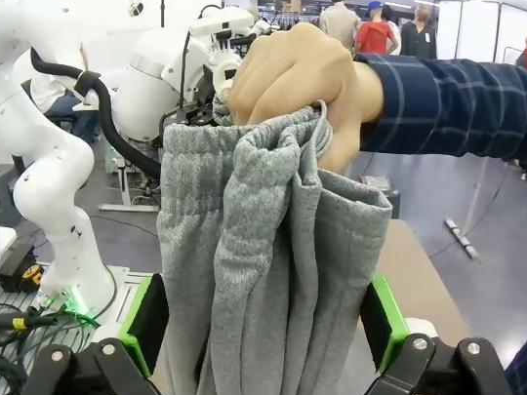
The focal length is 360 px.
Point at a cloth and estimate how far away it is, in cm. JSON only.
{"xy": [234, 273], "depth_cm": 11.4}
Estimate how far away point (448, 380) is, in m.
0.084
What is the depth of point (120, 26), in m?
3.236
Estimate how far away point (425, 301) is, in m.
0.643
